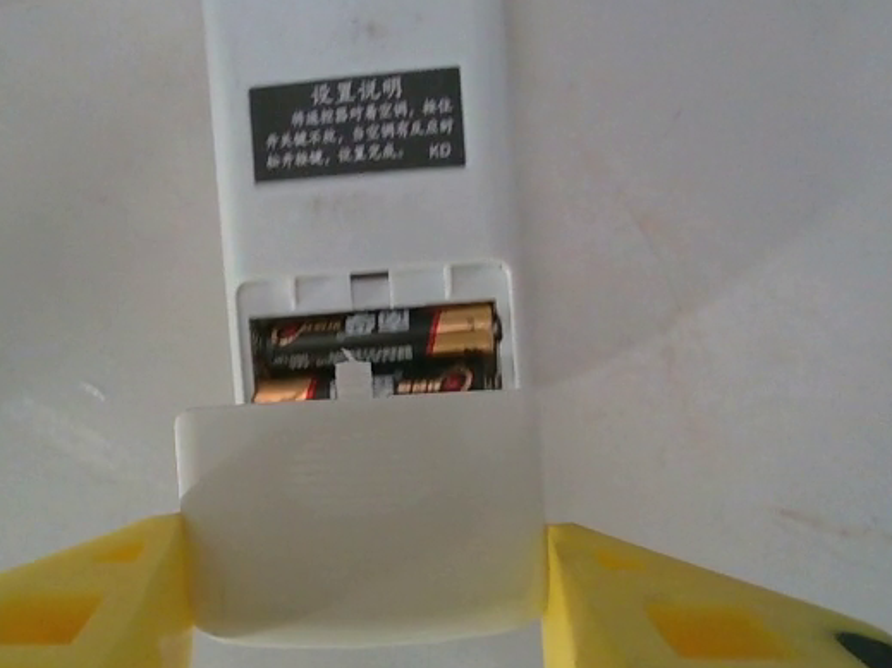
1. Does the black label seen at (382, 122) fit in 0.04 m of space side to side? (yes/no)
Yes.
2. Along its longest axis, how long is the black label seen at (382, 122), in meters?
Best guess, 0.036 m.
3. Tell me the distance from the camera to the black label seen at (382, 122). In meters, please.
0.117 m, roughly.
